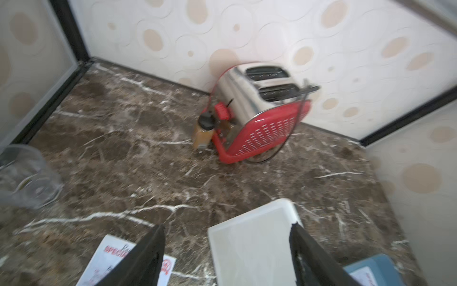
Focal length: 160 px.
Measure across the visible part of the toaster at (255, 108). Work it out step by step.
Real span ~ 29.3 cm
Edges: (225, 162), (280, 65)
Span in pixels = sqrt((280 - 225)**2 + (162 - 65)**2) = 112 px
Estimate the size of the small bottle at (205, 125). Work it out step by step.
Real span ~ 10.5 cm
Edges: (198, 148), (210, 111)
Span in pixels = sqrt((210 - 198)**2 + (148 - 111)**2) = 39 px
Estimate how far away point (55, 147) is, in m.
0.348
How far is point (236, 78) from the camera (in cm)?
36.8
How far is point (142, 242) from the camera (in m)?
0.079
